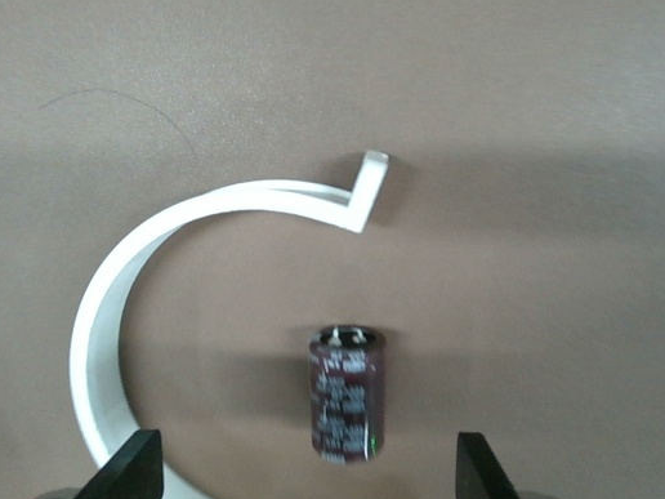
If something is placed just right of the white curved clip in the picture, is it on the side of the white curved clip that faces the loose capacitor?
yes
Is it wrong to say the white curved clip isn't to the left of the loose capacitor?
yes
